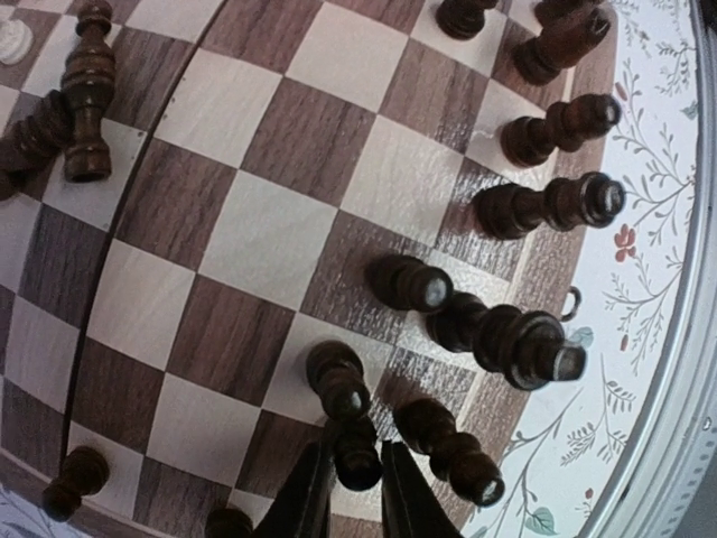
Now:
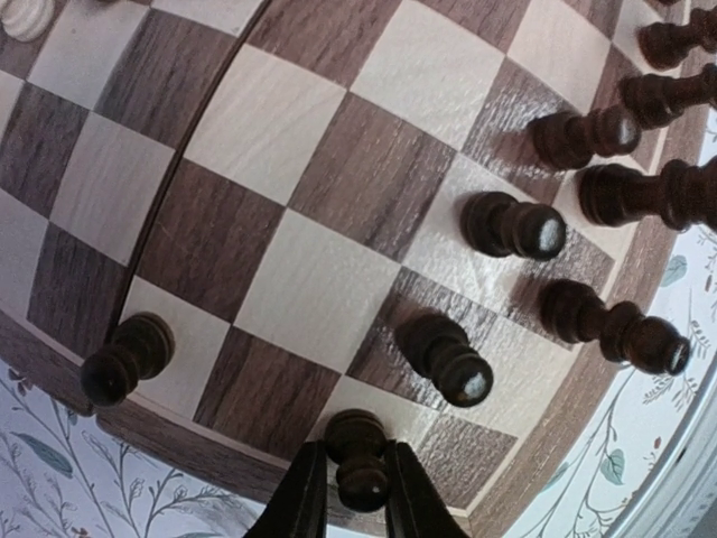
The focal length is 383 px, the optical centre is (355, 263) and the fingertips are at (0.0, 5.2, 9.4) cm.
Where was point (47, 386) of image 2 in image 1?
[25, 495]
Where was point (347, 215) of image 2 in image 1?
[212, 373]
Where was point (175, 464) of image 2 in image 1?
out of view
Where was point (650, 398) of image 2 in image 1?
[568, 459]
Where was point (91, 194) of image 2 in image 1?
[29, 359]
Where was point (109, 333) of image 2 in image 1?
[61, 462]
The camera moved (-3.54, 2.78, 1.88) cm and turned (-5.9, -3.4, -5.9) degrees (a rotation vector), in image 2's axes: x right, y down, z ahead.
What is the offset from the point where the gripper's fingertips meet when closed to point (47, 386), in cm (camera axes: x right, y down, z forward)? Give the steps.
Match in image 1: (25, 495)
Lens distortion: too large to triangulate
Depth: about 8.4 cm
Right of the camera: about -9.1 cm
Down from the camera: about 3.6 cm
From the fingertips = (right, down, depth) - fingertips = (-9.1, 3.6, 8.4) - (0.0, 5.2, 9.4) = (-9.1, -1.6, -1.0) cm
Is that point where the fingertips would close? no
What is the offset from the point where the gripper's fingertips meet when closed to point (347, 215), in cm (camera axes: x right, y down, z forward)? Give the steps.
Match in image 1: (212, 373)
Lens distortion: too large to triangulate
Depth: about 8.6 cm
Right of the camera = (x - centre x) * depth / focal length = (347 - 355) * 8.6 / 383 = -0.2 cm
Down from the camera = (y - centre y) * depth / focal length = (215 - 263) * 8.6 / 383 = -1.1 cm
From the fingertips = (right, down, depth) - fingertips = (-0.2, -1.1, 8.6) - (0.0, 5.2, 9.4) = (-0.2, -6.3, -0.8) cm
Is that point where the fingertips would close? no
